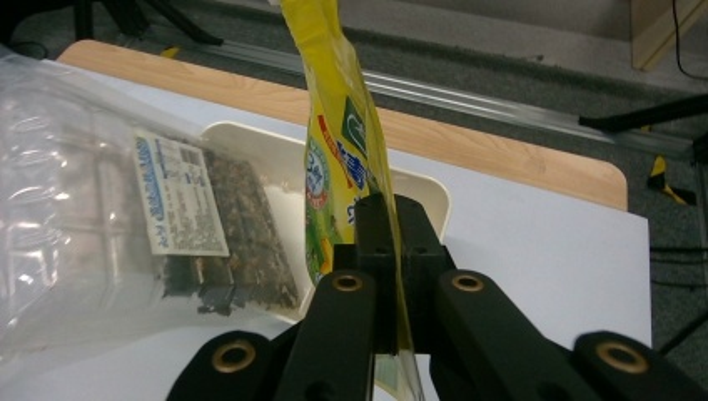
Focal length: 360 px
farther one between the spot at (403, 164) and the spot at (366, 323):
the spot at (403, 164)
farther one between the spot at (677, 214) and the spot at (137, 186):
the spot at (677, 214)
farther one between the spot at (445, 323) and the spot at (194, 219):
the spot at (194, 219)
depth reading for the spot at (416, 308):
79 mm
